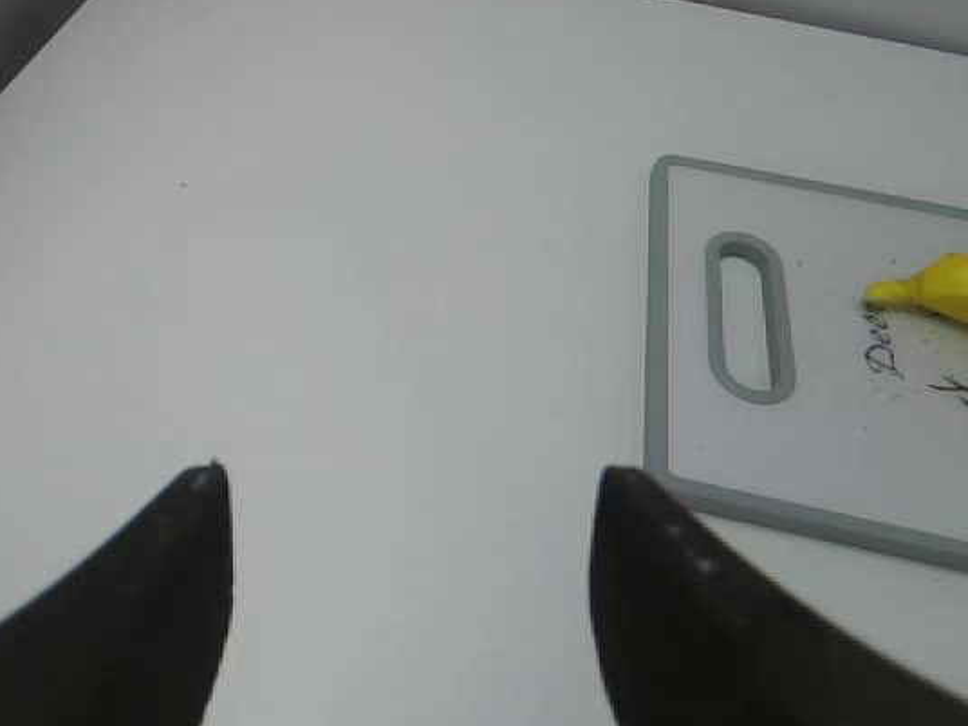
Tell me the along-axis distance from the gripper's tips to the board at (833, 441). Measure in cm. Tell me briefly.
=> About 25.5 centimetres, forward only.
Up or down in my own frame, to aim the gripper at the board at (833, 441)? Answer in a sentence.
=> You'd move down.
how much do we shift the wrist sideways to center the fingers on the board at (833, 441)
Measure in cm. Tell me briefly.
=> Best guess: 19.4 centimetres right.
